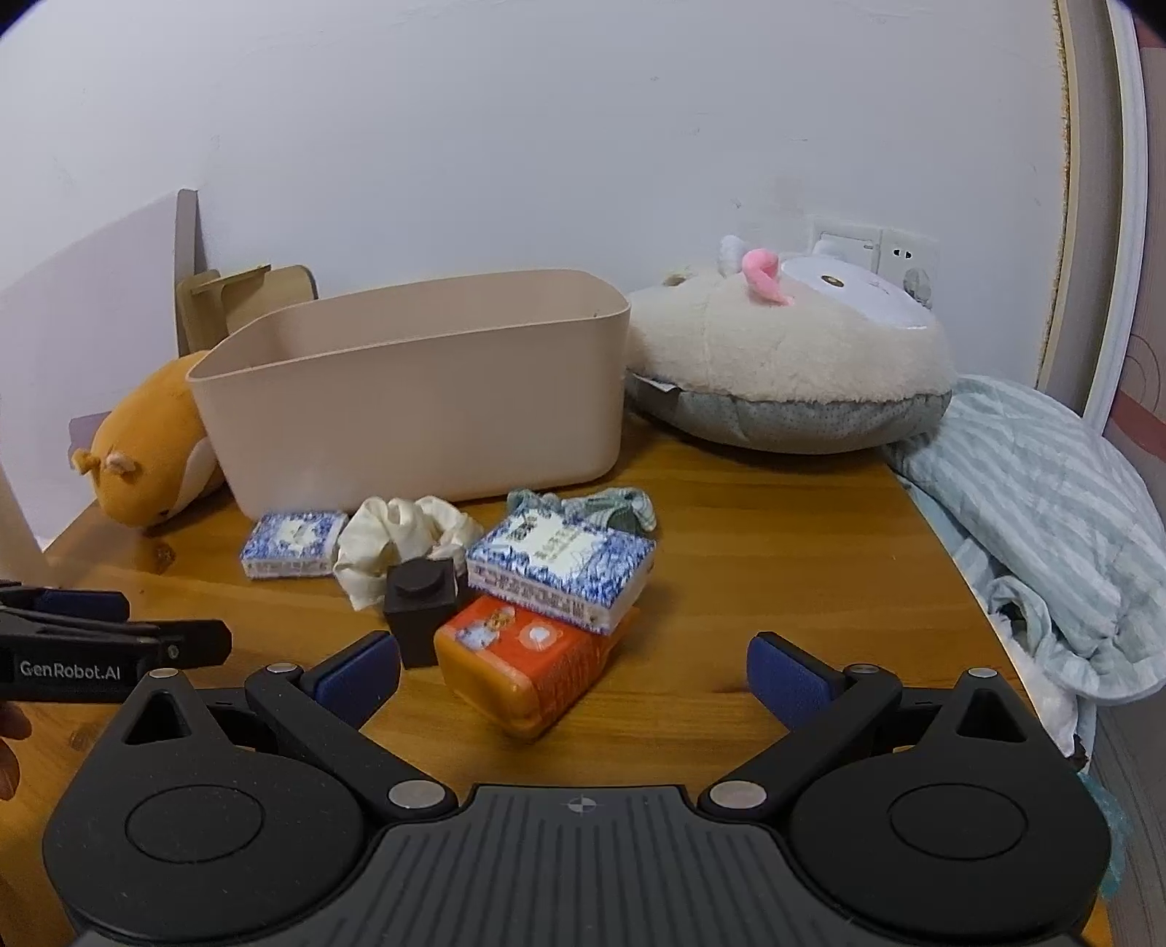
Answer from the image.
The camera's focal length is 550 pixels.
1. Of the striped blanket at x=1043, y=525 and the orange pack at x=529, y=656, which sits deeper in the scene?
striped blanket
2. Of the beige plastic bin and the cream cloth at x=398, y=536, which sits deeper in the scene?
beige plastic bin
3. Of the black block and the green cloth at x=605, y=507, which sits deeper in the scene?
green cloth
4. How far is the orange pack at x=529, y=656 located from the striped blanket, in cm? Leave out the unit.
38.7
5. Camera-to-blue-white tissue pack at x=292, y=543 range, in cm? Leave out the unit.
29.1
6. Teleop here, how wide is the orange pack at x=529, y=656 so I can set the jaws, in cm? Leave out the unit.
6.7
